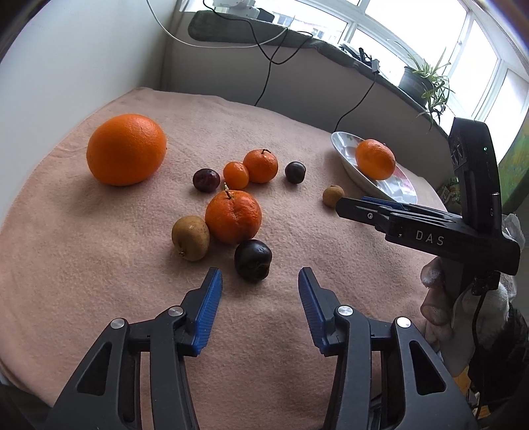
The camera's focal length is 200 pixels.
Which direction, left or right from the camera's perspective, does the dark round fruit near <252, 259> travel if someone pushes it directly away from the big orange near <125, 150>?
right
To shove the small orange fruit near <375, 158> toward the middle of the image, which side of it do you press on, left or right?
right
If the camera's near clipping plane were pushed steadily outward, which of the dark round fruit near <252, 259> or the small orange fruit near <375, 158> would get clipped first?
the dark round fruit
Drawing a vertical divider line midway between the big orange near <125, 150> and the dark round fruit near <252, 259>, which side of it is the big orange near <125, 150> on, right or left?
left
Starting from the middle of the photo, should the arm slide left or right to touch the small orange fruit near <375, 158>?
right
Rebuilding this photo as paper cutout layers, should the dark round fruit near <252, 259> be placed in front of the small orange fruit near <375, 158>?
yes
